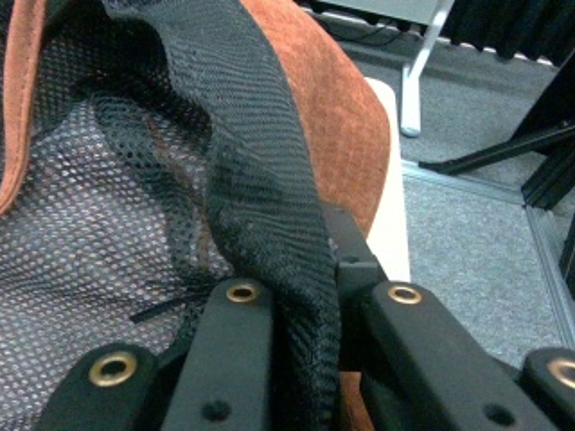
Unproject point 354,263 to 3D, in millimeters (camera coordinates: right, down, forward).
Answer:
(13, 10, 80)

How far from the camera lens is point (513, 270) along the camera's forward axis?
3.651 ft

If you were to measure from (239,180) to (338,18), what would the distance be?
83.74 inches

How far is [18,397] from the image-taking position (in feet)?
0.313

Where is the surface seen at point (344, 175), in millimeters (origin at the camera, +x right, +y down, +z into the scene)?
(19, -14, 135)

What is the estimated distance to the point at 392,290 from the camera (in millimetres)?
74

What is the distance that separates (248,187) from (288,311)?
0.026 metres

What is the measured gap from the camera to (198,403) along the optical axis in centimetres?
4.8

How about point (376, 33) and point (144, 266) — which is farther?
point (376, 33)

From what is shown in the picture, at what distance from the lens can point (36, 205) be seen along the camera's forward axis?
0.355 ft

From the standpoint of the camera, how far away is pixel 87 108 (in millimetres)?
113

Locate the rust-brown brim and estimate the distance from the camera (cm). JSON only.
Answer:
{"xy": [331, 108], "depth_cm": 12.7}

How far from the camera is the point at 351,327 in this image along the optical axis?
7.8 centimetres

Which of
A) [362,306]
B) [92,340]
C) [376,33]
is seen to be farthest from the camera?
[376,33]

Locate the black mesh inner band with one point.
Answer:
(268, 207)

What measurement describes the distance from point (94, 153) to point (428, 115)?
5.210ft

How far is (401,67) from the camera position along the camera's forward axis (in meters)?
1.756

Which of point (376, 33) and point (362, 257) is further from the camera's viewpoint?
point (376, 33)

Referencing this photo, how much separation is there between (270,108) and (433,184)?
51.02 inches
